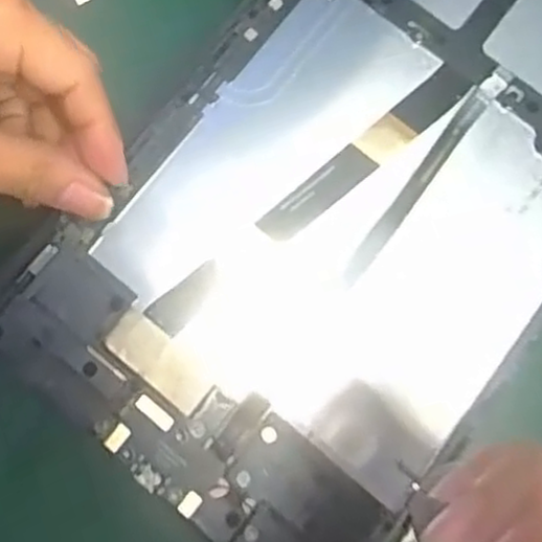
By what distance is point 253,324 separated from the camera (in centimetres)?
27.4

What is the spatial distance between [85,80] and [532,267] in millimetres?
167

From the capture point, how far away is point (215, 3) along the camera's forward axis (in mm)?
302

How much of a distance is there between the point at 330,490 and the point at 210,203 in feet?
0.33

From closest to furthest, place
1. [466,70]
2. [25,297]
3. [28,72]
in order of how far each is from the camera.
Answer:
[28,72], [25,297], [466,70]

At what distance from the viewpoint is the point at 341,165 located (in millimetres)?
283

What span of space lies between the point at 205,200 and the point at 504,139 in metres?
0.11

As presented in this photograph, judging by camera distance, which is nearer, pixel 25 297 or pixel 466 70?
pixel 25 297

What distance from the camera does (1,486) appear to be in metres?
0.29

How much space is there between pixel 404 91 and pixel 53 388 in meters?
0.16

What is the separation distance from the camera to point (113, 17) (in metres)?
0.30

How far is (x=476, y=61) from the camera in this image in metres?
0.29

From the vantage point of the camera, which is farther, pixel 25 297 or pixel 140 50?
pixel 140 50

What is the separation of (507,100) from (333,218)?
7.8 centimetres

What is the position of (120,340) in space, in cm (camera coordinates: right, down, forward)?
(-5.2, 2.3, 26.7)

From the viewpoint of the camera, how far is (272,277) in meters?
0.28

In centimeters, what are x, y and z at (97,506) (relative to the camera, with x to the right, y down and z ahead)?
(-6.4, 8.4, 29.2)

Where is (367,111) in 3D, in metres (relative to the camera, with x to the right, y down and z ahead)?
(0.035, -0.059, 0.284)

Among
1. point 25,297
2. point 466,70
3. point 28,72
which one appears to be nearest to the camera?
point 28,72

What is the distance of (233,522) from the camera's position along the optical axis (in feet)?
0.88

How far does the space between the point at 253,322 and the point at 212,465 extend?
48 millimetres

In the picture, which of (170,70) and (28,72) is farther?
(170,70)

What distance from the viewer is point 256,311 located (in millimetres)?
275
